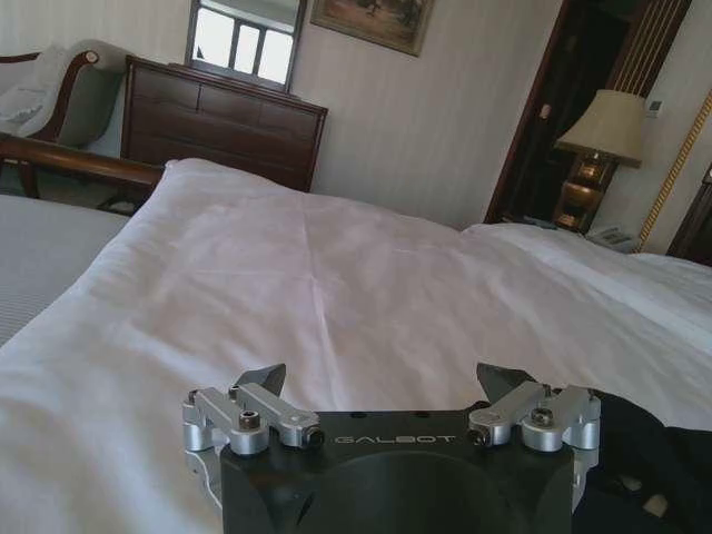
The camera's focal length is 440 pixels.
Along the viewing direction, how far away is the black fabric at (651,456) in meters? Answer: 0.4
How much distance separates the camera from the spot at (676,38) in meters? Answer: 2.2
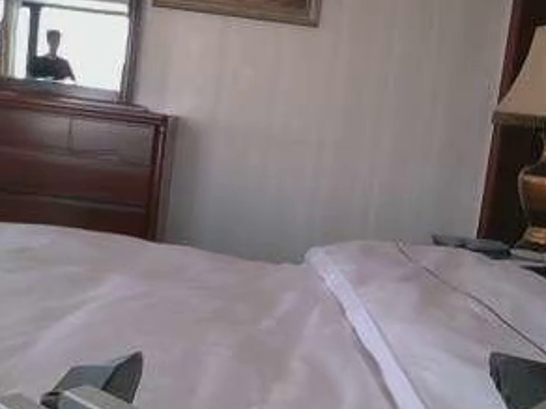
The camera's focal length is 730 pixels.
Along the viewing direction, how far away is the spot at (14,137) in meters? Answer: 3.1
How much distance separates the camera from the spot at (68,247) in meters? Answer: 1.4
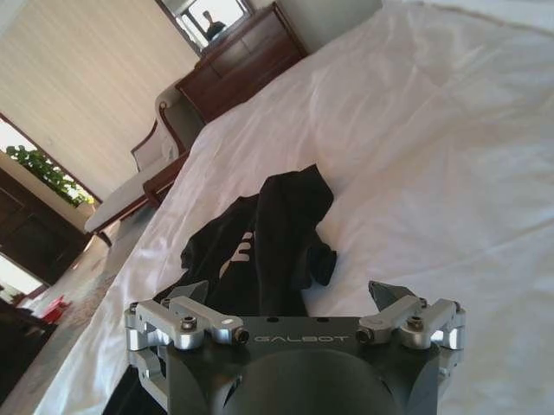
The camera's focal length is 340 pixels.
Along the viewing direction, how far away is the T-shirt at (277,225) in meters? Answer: 0.5
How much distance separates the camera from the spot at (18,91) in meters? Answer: 3.8
